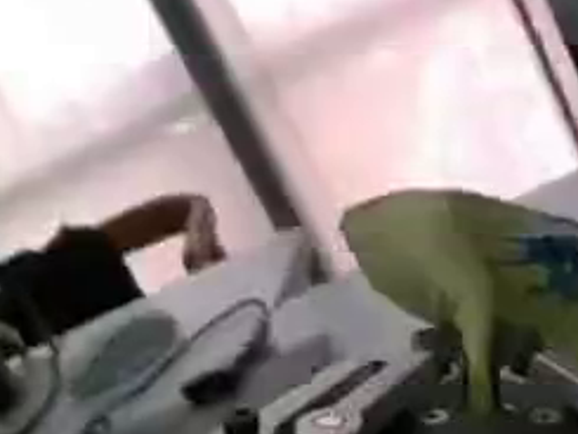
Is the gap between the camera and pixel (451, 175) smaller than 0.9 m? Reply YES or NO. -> NO
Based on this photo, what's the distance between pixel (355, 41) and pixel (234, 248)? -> ~0.59 m
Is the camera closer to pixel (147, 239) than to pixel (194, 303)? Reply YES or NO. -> NO
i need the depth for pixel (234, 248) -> ~1.95 m
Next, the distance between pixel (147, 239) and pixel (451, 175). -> ~0.69 m
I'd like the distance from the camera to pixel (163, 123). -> ~1.87 m
